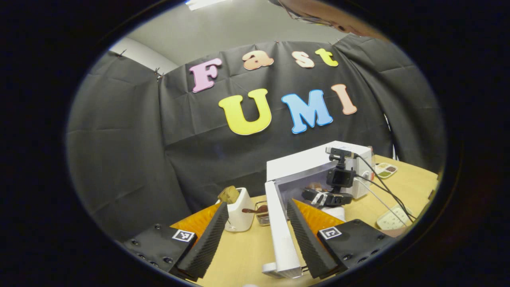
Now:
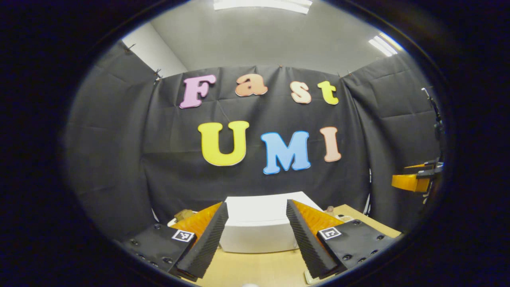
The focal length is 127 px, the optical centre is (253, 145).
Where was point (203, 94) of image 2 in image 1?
[213, 75]
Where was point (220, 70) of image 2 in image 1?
[223, 53]
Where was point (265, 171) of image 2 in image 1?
[294, 131]
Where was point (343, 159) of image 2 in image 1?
[359, 111]
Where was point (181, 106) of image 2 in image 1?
[194, 90]
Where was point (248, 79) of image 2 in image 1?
[252, 56]
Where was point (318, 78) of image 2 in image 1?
[313, 47]
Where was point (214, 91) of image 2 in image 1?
[223, 71]
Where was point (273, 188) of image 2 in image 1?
[306, 147]
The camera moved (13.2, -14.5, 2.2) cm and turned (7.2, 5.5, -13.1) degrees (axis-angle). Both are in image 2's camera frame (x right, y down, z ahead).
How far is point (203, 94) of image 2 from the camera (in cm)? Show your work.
Match in image 1: (213, 75)
Lens distortion: too large to triangulate
Depth by eye ~ 89.6 cm
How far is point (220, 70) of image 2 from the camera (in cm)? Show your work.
Match in image 1: (223, 53)
Lens distortion: too large to triangulate
Depth by eye ~ 96.2 cm
